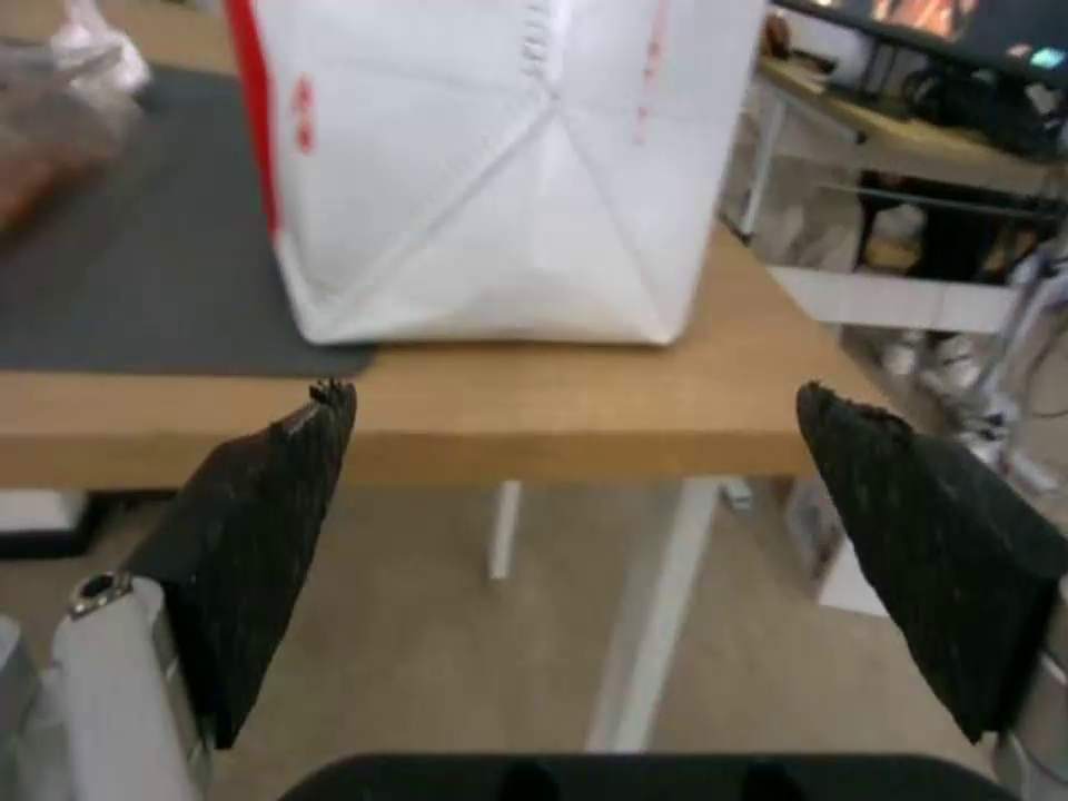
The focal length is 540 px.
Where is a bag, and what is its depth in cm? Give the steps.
Position in the image: (491, 167)
Endpoints: (261, 172), (723, 172)
Apparent size = 723 - 261 = 462 px
Real size: about 23.6 cm
Depth = focal length * real size / apparent size = 540 * 23.6 / 462 = 27.6 cm
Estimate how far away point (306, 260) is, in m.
0.262
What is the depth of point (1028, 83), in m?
0.942
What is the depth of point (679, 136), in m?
0.269
